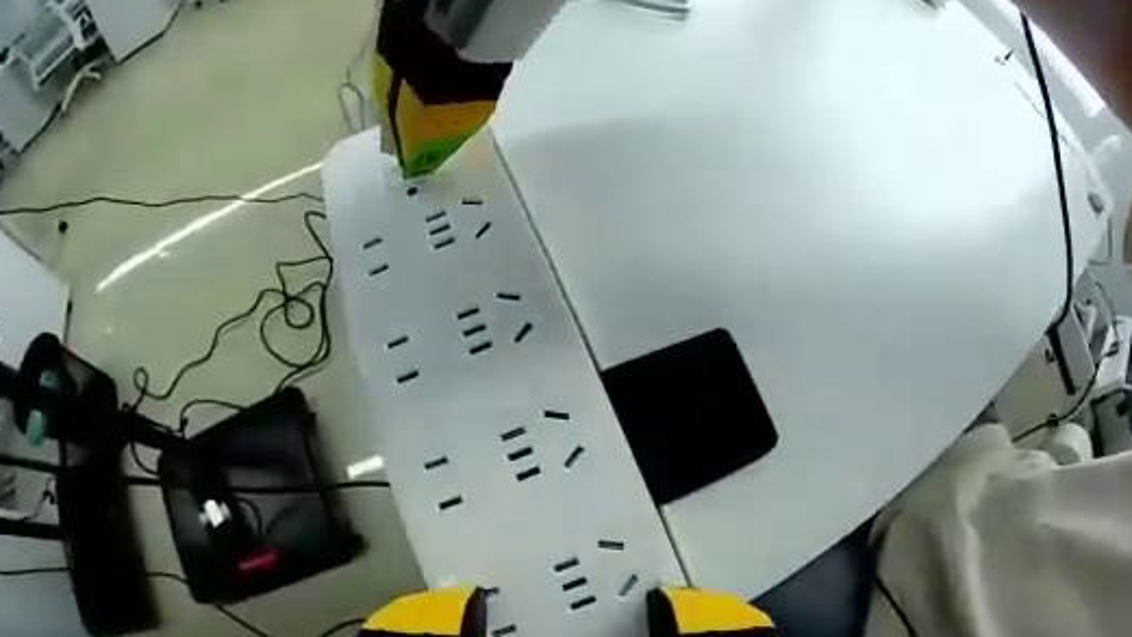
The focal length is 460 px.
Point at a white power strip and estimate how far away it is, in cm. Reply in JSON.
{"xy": [524, 503], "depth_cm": 13.0}
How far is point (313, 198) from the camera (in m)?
1.011
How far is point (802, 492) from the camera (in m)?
0.152
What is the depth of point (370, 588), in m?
0.776
